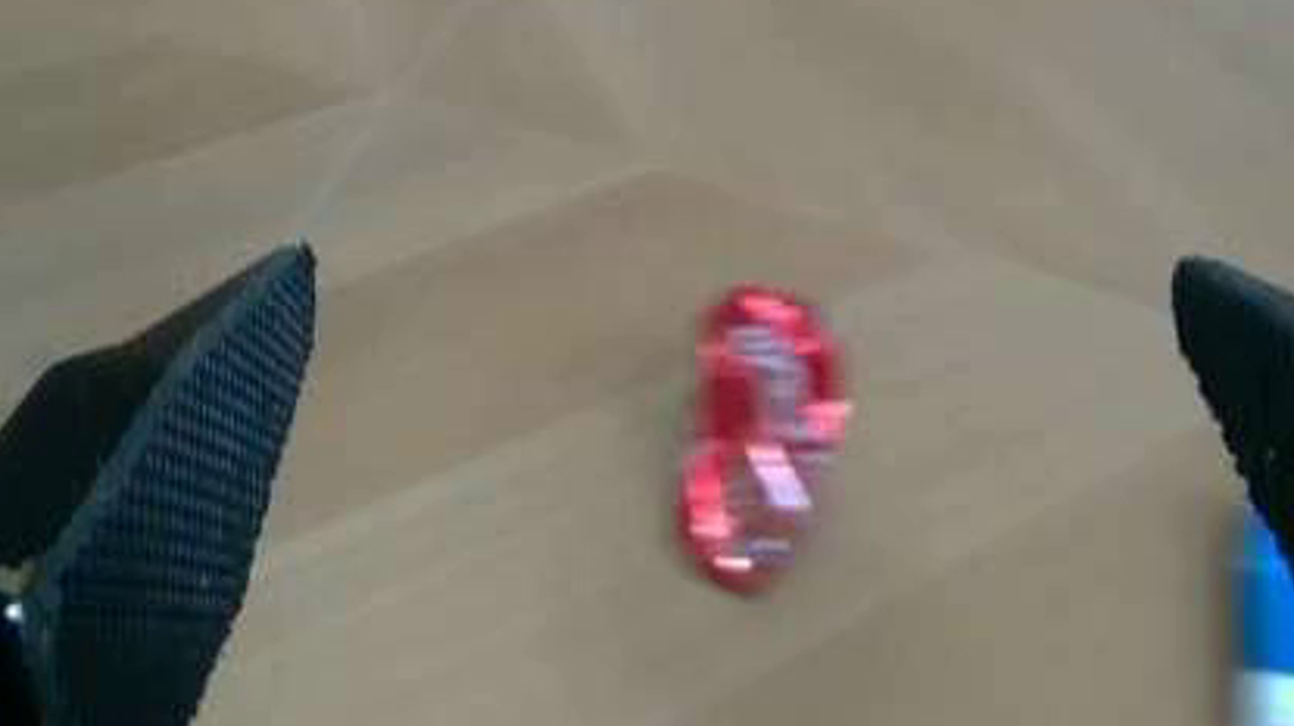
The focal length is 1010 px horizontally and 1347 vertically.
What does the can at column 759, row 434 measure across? 7.0 centimetres
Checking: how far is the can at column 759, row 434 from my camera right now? 47.2 centimetres
